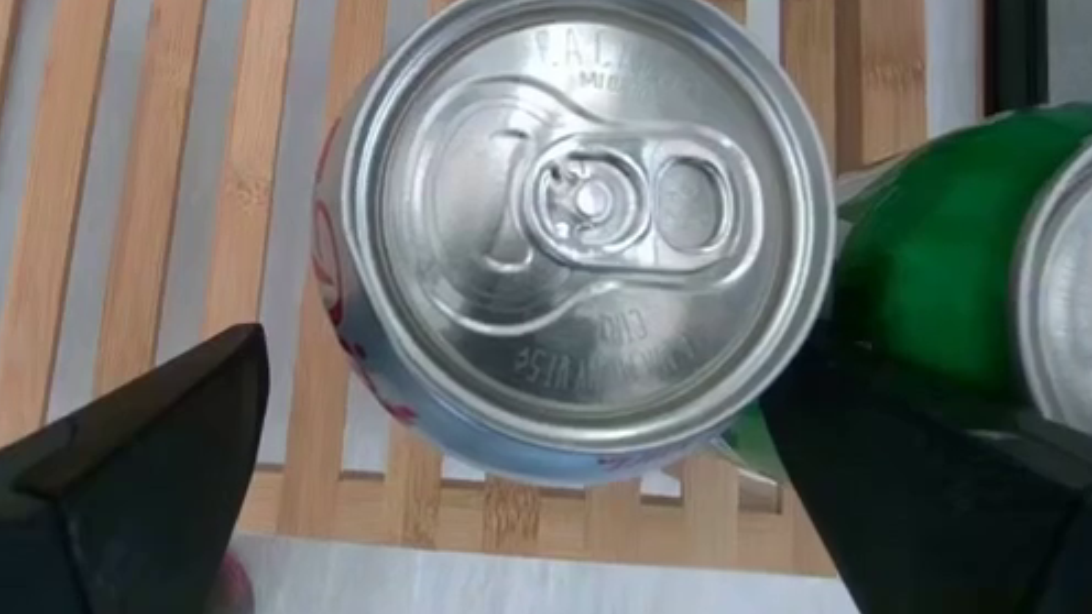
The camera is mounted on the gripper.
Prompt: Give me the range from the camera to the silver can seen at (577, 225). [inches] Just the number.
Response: 3.3

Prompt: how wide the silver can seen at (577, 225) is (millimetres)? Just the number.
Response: 63

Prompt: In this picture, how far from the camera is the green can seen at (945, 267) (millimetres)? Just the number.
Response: 91

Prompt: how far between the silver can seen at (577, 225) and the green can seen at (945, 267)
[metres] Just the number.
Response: 0.050

